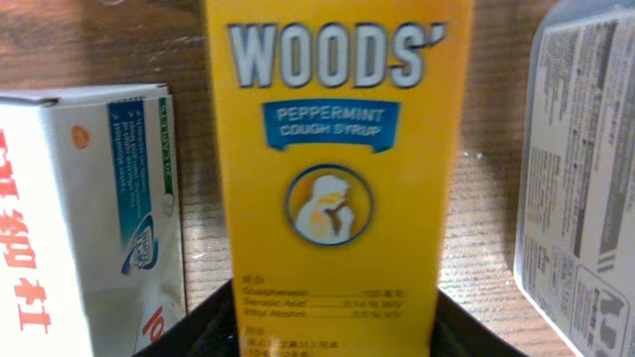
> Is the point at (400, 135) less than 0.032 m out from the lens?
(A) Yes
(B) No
B
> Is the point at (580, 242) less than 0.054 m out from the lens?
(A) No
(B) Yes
A
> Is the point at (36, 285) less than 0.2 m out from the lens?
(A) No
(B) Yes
B
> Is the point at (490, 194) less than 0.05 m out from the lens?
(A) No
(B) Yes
A
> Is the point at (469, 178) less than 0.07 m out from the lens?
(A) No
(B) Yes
A
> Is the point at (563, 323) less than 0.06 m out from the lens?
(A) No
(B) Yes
A
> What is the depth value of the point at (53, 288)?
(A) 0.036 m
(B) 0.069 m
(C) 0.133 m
B
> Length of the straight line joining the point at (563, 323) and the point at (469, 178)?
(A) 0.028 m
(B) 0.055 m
B
